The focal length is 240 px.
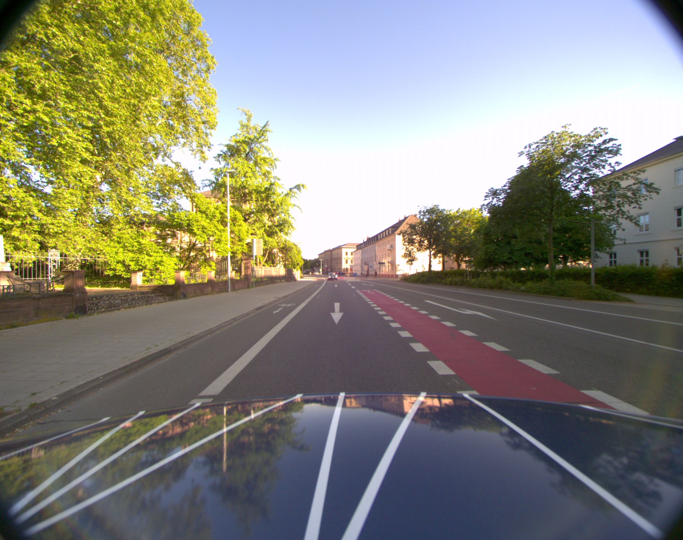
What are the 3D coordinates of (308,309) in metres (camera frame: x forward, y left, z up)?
(10.70, 1.55, -1.63)

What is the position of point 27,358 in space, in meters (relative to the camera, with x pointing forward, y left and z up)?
(4.46, 5.87, -1.60)

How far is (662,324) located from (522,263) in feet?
70.6

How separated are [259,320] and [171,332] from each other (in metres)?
2.64

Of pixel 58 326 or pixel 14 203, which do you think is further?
pixel 14 203

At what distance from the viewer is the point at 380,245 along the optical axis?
75044mm

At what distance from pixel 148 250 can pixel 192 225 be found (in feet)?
9.94

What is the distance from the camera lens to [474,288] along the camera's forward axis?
860 inches

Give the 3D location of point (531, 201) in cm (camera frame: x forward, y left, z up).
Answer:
(1456, -1145, 430)

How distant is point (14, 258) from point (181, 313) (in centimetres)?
1327

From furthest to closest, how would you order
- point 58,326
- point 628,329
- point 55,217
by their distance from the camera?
1. point 55,217
2. point 58,326
3. point 628,329

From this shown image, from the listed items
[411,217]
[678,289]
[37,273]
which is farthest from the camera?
[411,217]

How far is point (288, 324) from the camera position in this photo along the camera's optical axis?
25.3 feet

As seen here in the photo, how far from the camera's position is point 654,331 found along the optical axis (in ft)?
20.9

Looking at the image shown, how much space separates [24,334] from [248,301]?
7573mm

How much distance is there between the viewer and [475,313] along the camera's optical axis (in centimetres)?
902

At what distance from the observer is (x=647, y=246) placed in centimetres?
2666

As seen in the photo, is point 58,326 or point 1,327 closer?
point 1,327

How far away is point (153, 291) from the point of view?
12224 mm

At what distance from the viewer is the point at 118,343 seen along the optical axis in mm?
5519

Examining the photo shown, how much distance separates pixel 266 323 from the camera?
25.7 ft

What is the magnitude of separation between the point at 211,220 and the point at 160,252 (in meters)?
3.64

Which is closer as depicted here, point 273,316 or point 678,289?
point 273,316
